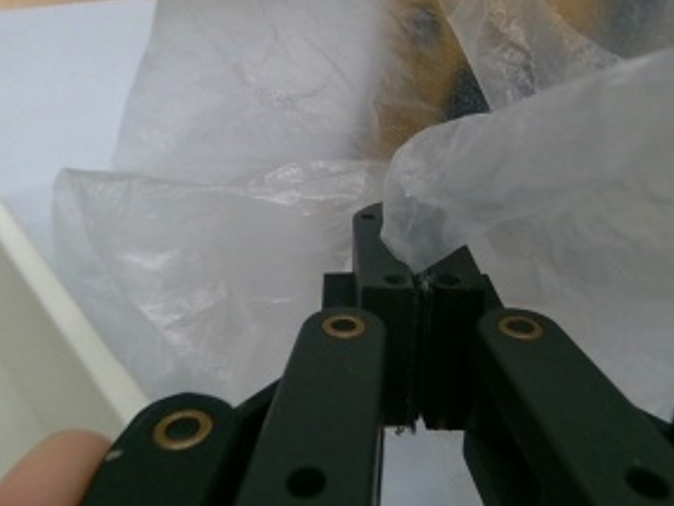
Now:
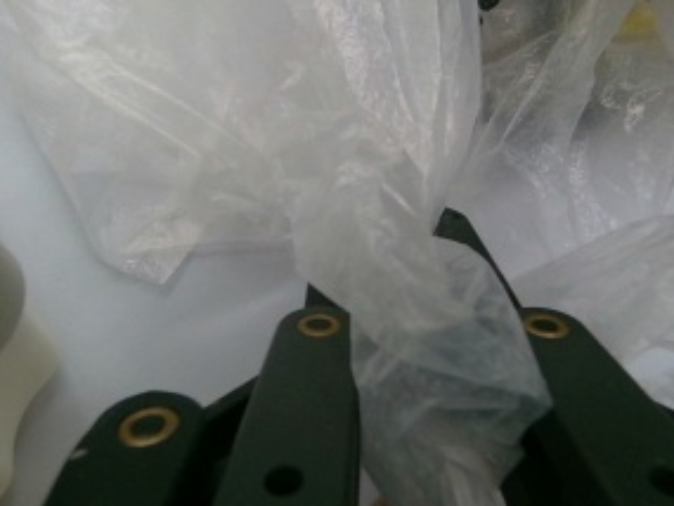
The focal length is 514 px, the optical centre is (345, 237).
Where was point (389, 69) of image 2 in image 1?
hidden
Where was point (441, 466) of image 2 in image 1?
out of view
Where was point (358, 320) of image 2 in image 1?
moved
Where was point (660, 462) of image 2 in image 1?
on the gripper
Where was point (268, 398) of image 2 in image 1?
on the gripper
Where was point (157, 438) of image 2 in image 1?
on the gripper
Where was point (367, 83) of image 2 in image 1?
hidden
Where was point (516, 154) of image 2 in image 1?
hidden
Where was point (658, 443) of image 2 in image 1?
on the gripper
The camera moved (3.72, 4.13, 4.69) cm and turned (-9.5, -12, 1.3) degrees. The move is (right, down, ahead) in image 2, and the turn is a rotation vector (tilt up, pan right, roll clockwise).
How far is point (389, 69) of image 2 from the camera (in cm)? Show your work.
Same point in image 1: hidden, so can't triangulate
Depth ≈ 11.3 cm
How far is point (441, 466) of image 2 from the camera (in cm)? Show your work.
Same point in image 1: out of view, so can't triangulate
Depth ≈ 6.6 cm
